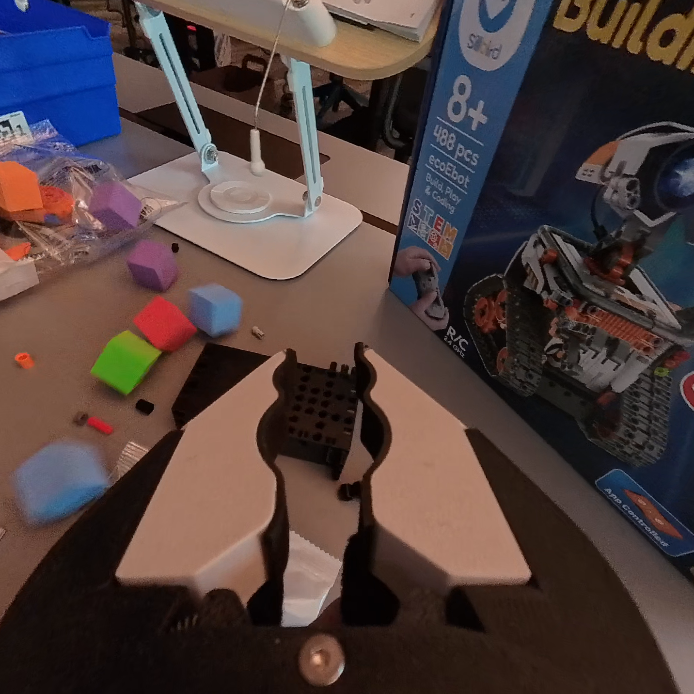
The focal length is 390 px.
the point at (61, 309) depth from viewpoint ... 284mm
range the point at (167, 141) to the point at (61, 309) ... 316mm
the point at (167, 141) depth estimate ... 505mm
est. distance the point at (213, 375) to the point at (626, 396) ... 231mm
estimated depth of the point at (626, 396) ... 214mm
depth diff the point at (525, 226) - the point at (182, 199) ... -178mm
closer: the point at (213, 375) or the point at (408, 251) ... The point at (213, 375)
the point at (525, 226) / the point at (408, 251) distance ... 105mm
